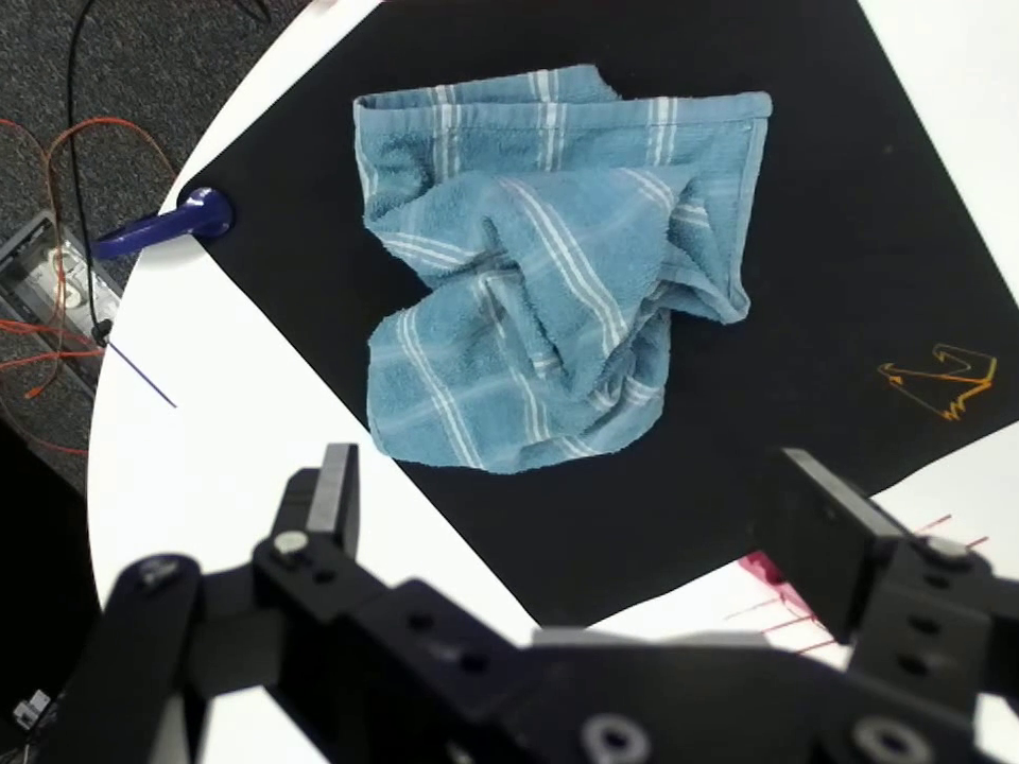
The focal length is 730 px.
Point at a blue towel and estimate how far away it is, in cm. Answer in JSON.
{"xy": [550, 277], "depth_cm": 37.1}
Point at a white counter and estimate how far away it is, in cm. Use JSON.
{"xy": [243, 423], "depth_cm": 52.2}
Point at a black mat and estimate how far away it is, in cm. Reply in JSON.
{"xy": [848, 245], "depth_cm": 41.7}
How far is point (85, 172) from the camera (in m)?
1.22
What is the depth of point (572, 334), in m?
0.39
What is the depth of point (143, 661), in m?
0.09
